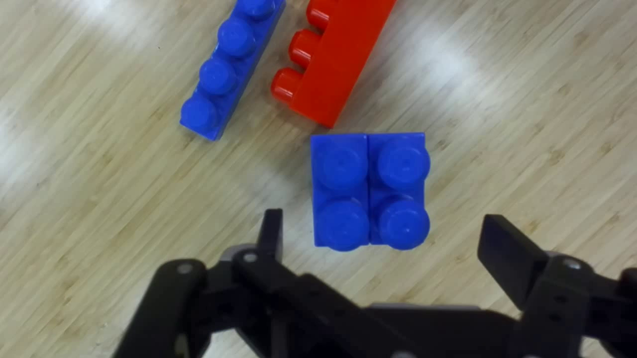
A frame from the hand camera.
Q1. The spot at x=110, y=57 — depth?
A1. About 30.3 cm.

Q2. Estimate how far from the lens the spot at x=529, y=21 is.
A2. Somewhere near 30.6 cm.

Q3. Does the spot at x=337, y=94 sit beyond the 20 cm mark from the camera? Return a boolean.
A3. true

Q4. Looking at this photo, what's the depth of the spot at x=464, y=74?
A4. About 31.1 cm.

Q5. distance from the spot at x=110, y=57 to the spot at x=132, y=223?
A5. That's roughly 14.1 cm.

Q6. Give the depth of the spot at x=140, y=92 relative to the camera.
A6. Somewhere near 30.7 cm.

